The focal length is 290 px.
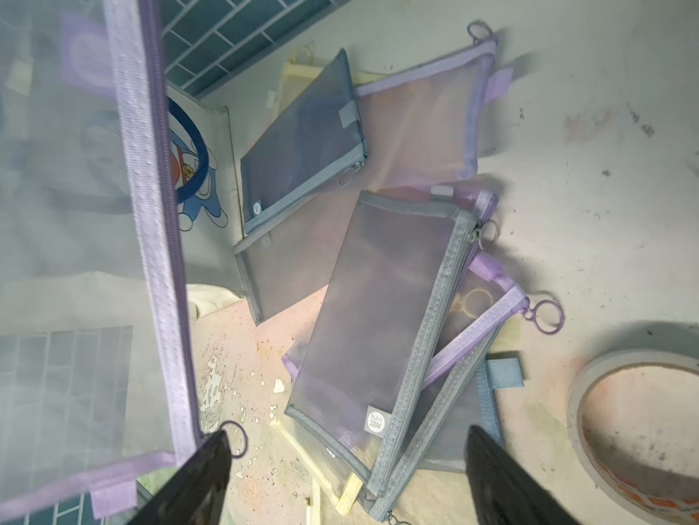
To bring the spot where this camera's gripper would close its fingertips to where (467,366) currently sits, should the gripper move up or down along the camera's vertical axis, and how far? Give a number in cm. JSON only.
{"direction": "down", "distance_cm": 2.5}

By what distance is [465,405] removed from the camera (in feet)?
0.817

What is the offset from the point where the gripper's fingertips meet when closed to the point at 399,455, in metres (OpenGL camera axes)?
(0.043, -0.092, -0.142)

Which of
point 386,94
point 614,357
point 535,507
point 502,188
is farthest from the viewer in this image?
point 386,94

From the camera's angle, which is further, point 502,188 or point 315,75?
point 315,75

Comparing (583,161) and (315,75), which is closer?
(583,161)

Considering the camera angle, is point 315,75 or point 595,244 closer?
point 595,244

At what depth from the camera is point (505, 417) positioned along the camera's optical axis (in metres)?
0.235

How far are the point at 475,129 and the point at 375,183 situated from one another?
3.94 inches

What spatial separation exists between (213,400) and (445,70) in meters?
0.500

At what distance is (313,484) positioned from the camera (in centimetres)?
32.6

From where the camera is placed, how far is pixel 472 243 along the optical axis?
24.1 centimetres

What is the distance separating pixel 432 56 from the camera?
0.304 meters

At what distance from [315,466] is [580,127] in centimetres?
36.5

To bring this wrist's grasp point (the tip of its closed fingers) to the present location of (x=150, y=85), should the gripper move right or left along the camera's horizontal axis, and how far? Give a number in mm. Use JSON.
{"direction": "left", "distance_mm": 67}

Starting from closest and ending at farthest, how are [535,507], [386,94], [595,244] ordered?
[535,507] → [595,244] → [386,94]

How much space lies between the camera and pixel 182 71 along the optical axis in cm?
54.5

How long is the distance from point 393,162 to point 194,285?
0.285 meters

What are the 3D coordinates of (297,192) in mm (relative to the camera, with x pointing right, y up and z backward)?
(-62, 78, -356)

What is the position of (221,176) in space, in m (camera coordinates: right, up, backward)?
(-0.202, 0.125, -0.460)

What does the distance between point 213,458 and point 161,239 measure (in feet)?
0.263

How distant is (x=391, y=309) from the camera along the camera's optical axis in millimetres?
261

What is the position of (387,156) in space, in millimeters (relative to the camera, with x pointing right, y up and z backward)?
(39, 100, -306)

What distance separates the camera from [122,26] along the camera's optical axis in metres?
0.097

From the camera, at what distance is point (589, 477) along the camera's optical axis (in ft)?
0.669

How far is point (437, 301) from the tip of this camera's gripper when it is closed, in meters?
0.164

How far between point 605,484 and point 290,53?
1.735ft
